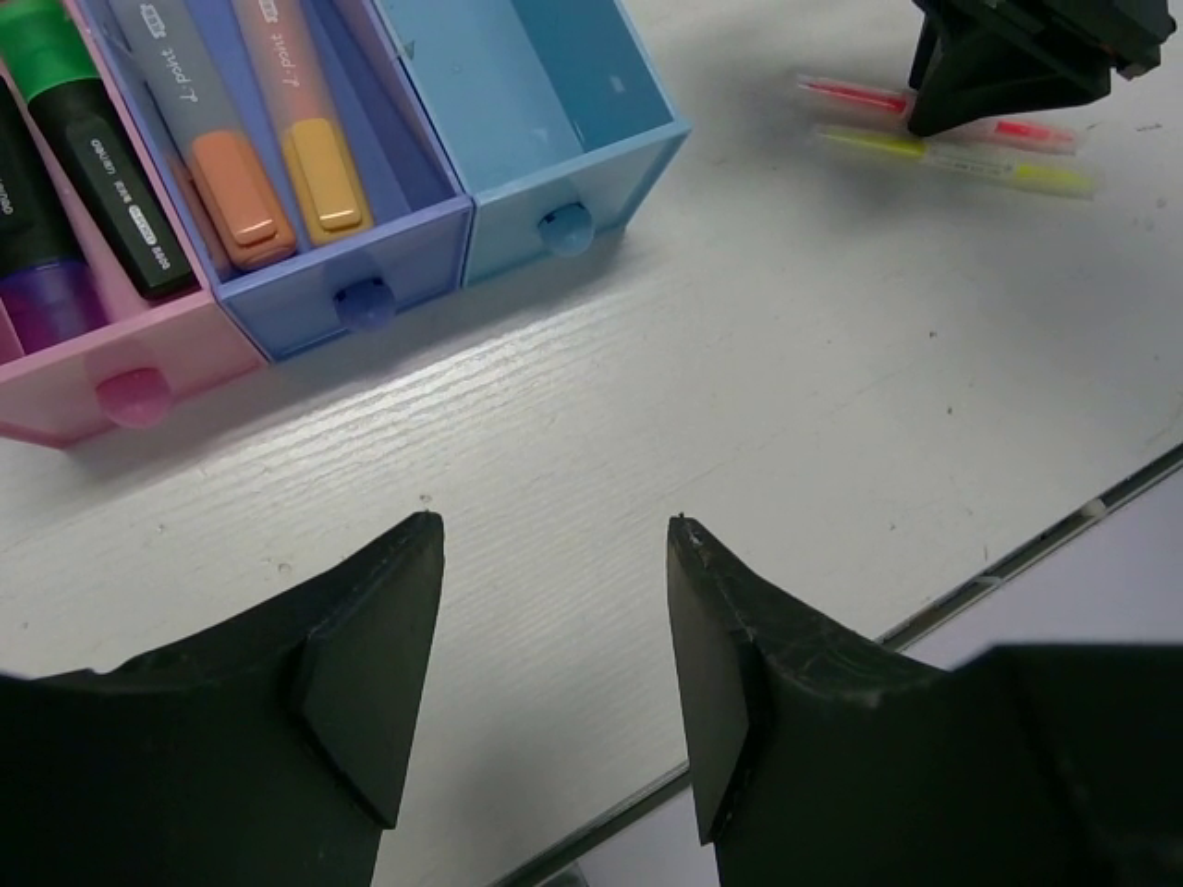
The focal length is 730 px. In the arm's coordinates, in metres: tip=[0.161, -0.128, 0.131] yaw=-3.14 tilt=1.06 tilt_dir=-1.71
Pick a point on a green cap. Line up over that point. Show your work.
Green cap: pixel (43, 50)
Going straight down, the gripper lands at: (484, 547)
Offset right in the picture ~ -0.153 m
Offset up in the picture ~ 0.161 m
Picture right, in the arm's axes = (cos(yaw), sin(yaw)) = (cos(-3.14), sin(-3.14)) = (-1.000, -0.002)
Picture up, in the arm's axes = (-sin(yaw), cos(yaw)) = (0.002, -1.000)
Move = offset right * picture right + offset up * picture up = -0.153 * (-1.000, -0.002) + 0.161 * (0.002, -1.000) = (0.153, -0.161) m
Goal = tip + move = (0.161, -0.128) + (0.153, -0.161) = (0.314, -0.289) m
Distance to move = sqrt(0.153**2 + (-0.161)**2) = 0.222 m
Lined up before the move (within 0.02 m)? 0.222 >= 0.02, so no
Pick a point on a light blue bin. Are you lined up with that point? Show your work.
Light blue bin: pixel (561, 128)
Going straight down, the gripper lands at: (484, 547)
Offset right in the picture ~ 0.025 m
Offset up in the picture ~ 0.168 m
Picture right, in the arm's axes = (cos(yaw), sin(yaw)) = (cos(-3.14), sin(-3.14)) = (-1.000, -0.002)
Picture up, in the arm's axes = (-sin(yaw), cos(yaw)) = (0.002, -1.000)
Move = offset right * picture right + offset up * picture up = 0.025 * (-1.000, -0.002) + 0.168 * (0.002, -1.000) = (-0.025, -0.168) m
Goal = tip + move = (0.161, -0.128) + (-0.025, -0.168) = (0.136, -0.296) m
Distance to move = sqrt((-0.025)**2 + (-0.168)**2) = 0.170 m
Lined up (within 0.02 m)? 0.170 >= 0.02, so no
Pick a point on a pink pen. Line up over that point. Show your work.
Pink pen: pixel (1041, 137)
Going straight down, the gripper lands at: (484, 547)
Offset right in the picture ~ 0.259 m
Offset up in the picture ~ 0.197 m
Picture right, in the arm's axes = (cos(yaw), sin(yaw)) = (cos(-3.14), sin(-3.14)) = (-1.000, -0.002)
Picture up, in the arm's axes = (-sin(yaw), cos(yaw)) = (0.002, -1.000)
Move = offset right * picture right + offset up * picture up = 0.259 * (-1.000, -0.002) + 0.197 * (0.002, -1.000) = (-0.259, -0.198) m
Goal = tip + move = (0.161, -0.128) + (-0.259, -0.198) = (-0.098, -0.326) m
Distance to move = sqrt((-0.259)**2 + (-0.198)**2) = 0.326 m
Lined up before the move (within 0.02 m)? 0.326 >= 0.02, so no
